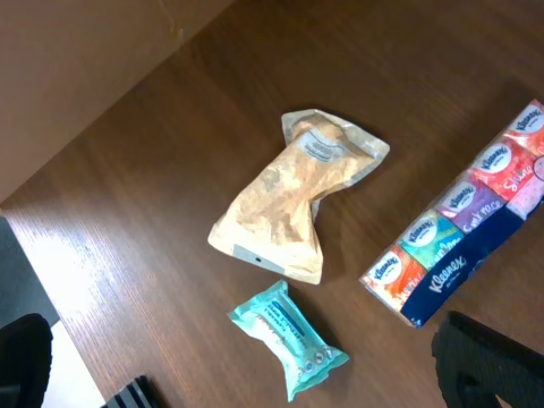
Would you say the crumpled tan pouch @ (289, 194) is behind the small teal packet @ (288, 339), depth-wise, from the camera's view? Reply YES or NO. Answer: YES
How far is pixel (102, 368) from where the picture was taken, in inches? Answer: 18.3
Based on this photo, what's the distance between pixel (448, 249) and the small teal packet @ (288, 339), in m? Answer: 0.189
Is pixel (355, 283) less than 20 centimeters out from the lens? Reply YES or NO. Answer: NO
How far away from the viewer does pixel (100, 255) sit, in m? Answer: 0.506
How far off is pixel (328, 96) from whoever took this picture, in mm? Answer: 505
